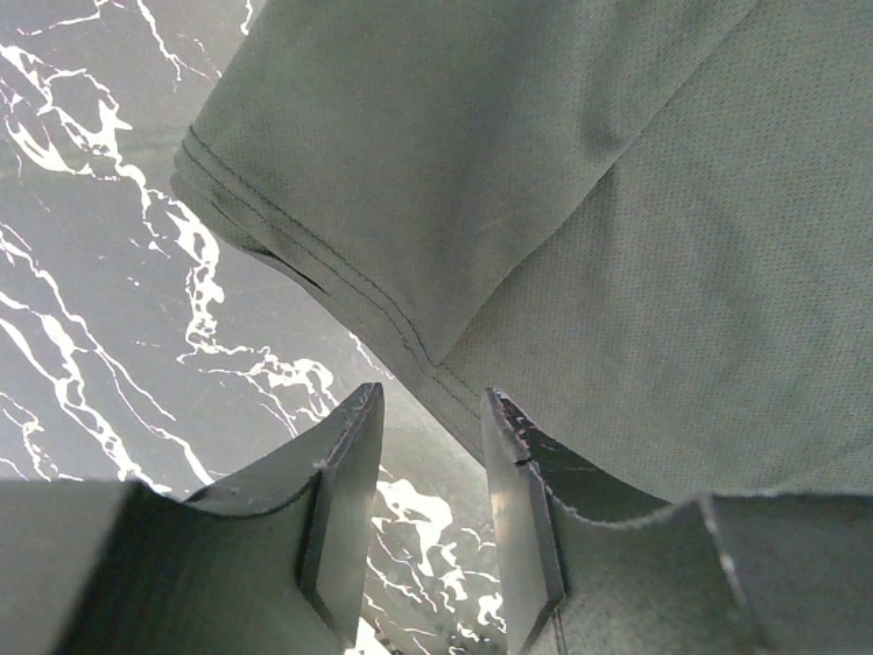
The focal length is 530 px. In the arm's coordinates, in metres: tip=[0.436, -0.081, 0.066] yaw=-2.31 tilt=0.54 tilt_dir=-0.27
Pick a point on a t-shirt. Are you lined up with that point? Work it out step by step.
T-shirt: at (587, 208)
Where the gripper would land: (470, 332)
Gap right in the picture ~ 0.036 m
Gap up in the picture ~ 0.048 m
Picture right, in the arm's axes = (cos(yaw), sin(yaw)) = (cos(-2.31), sin(-2.31)) = (-0.674, -0.739)
Picture up, in the arm's axes = (-sin(yaw), cos(yaw)) = (0.739, -0.674)
Move = gap right * picture right + gap up * picture up = 0.036 * (-0.674, -0.739) + 0.048 * (0.739, -0.674) = (0.011, -0.059) m
Target = tip + move = (0.436, -0.081) + (0.011, -0.059) = (0.447, -0.140) m
Length of the move = sqrt(0.011**2 + (-0.059)**2) = 0.060 m
Lined up (within 0.02 m)? 0.060 >= 0.02, so no
